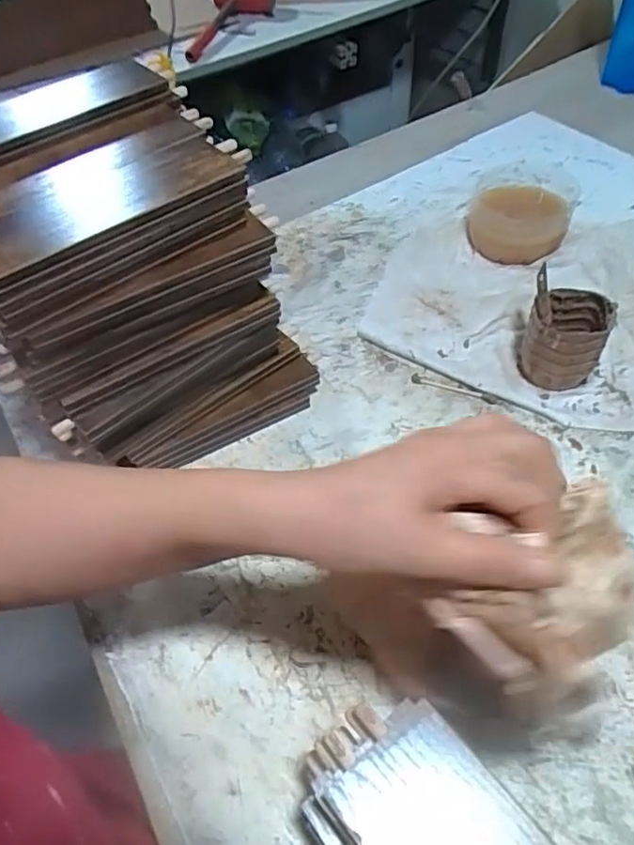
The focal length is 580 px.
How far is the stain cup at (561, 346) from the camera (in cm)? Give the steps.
Opposite edges: (583, 290), (544, 390)
Physical span: about 9.8 cm
Span in the image = sqrt((583 - 544)^2 + (390 - 290)^2) = 107 px
Distance = focal length * physical span / span in the image = 580 * 9.8 / 107 = 53.1 cm
